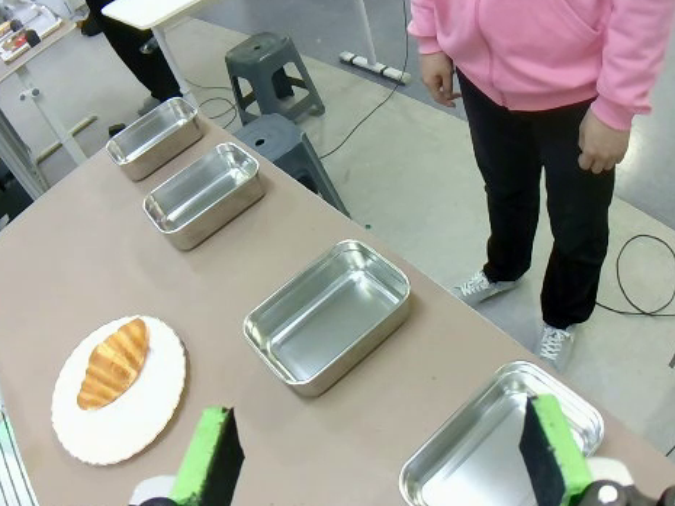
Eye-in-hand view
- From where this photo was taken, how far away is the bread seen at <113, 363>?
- approximately 643mm
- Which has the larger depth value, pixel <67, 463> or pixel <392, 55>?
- pixel <392, 55>
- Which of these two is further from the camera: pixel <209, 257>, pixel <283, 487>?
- pixel <209, 257>
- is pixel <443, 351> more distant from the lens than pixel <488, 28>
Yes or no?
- no
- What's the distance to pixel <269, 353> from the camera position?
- approximately 630mm
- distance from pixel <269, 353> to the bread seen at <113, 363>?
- approximately 214mm
